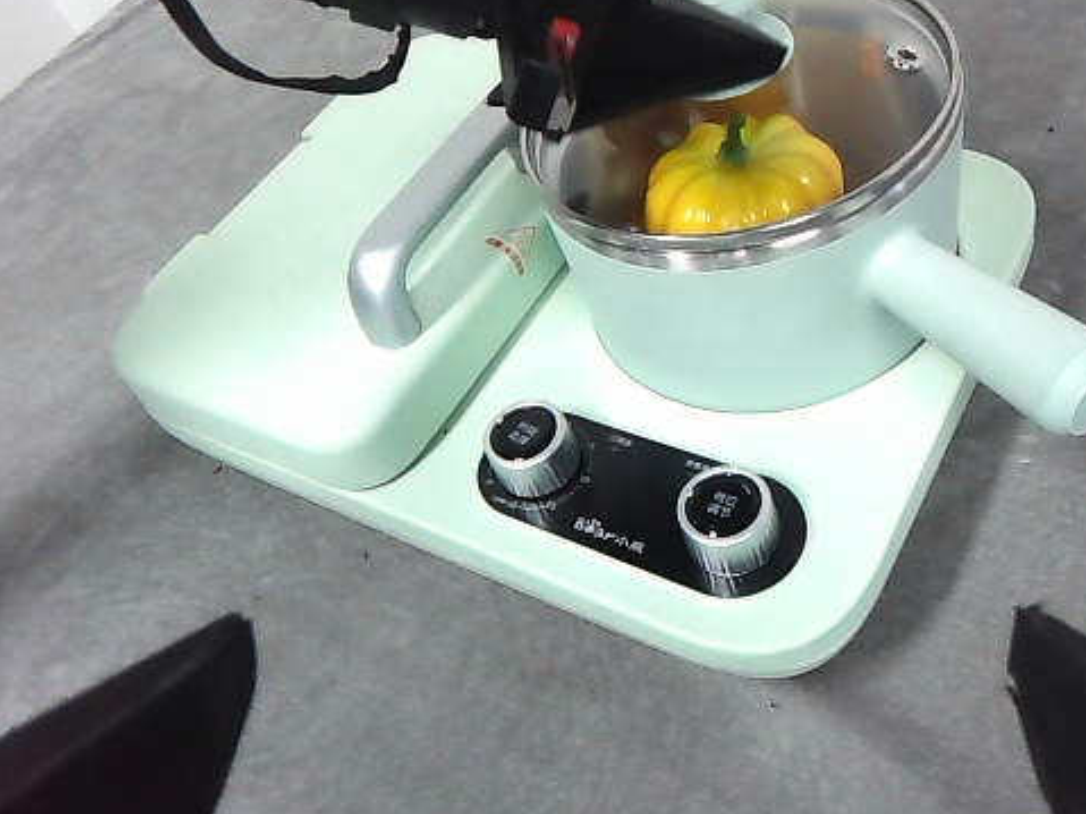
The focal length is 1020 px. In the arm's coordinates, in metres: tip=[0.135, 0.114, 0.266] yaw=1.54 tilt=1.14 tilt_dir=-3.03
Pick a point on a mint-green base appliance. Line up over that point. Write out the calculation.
Mint-green base appliance: pixel (245, 352)
Where the gripper would land: below the picture
Error right in the picture ≈ -0.214 m
Error up in the picture ≈ 0.247 m
Picture right, in the arm's axes = (cos(yaw), sin(yaw)) = (cos(1.54), sin(1.54)) = (0.031, 1.000)
Picture up, in the arm's axes = (-sin(yaw), cos(yaw)) = (-1.000, 0.031)
Move = error right × picture right + error up × picture up = -0.214 × (0.031, 1.000) + 0.247 × (-1.000, 0.031) = (-0.254, -0.206) m
New position = tip + move = (0.135, 0.114) + (-0.254, -0.206) = (-0.119, -0.092) m
Distance to move = √((-0.254)² + (-0.206)²) = 0.327 m
Lined up already (within 0.02 m)? 0.327 ≥ 0.02, so no
